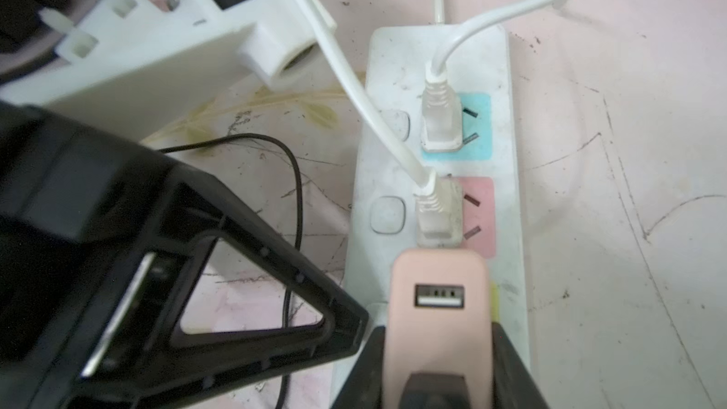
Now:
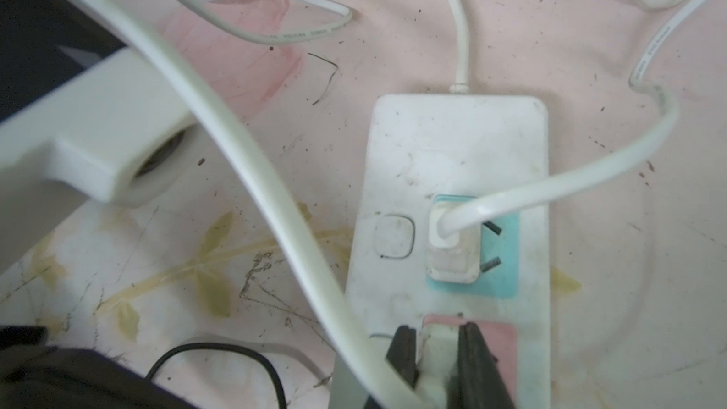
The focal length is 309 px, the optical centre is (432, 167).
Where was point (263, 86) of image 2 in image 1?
hidden
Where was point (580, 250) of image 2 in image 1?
hidden
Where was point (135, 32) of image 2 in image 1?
moved
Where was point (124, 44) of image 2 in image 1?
moved
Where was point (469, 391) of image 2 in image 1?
on the gripper
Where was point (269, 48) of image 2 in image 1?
out of view
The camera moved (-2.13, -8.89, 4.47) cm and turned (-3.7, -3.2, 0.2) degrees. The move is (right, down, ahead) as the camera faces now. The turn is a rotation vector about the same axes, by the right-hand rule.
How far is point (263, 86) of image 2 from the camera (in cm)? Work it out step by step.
Same point in image 1: hidden, so can't triangulate
Depth by eye ≈ 19.2 cm
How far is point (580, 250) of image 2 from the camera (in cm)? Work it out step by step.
Same point in image 1: hidden, so can't triangulate
Depth by eye ≈ 14.2 cm
